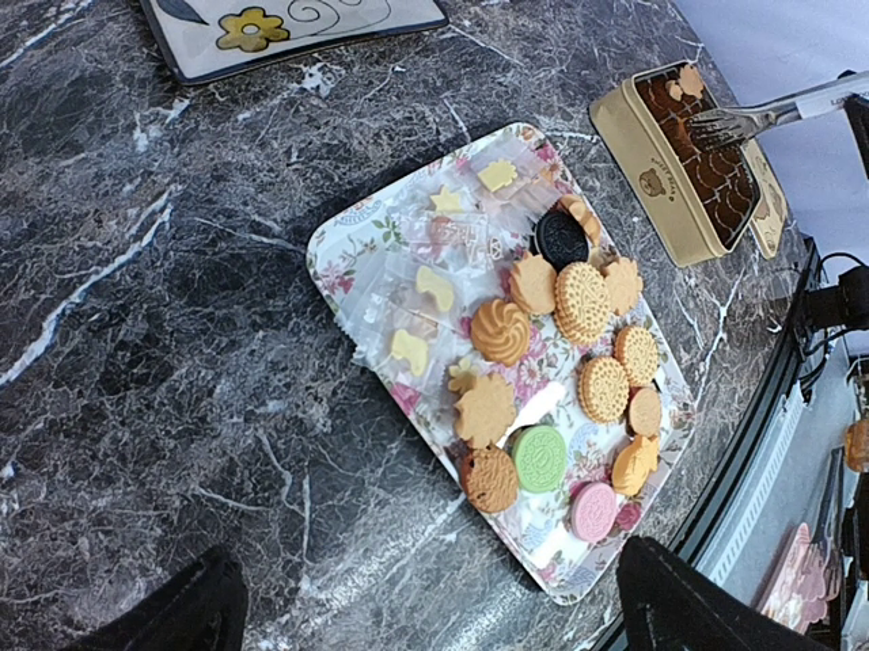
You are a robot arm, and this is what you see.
am I lined up on the golden cookie seen at <486, 410> to within 4 cm
(Y/N) -> N
Estimate the left/right move needed to align the gripper with the floral tray seen at <209, 40>. -> left 13.4 cm
Should the TCP slide left or right to align with the gold tin seen at <632, 134>? -> right
Would the golden cookie seen at <486, 410> remain out ahead of the end effector after it moves 7 cm forward? (Y/N) -> Y
would 20 cm of forward travel leave the gripper short of the gold tin seen at <632, 134>
(Y/N) -> Y
How far in front of the tool tip does the floral tray seen at <209, 40> sit along the gripper's pointing direction, ignoring sideways offset? -> around 21.4 cm
Vertically, in the tool's frame, how far is it from the tool tip's line to the floral tray seen at <209, 40>? -> up 15.5 cm
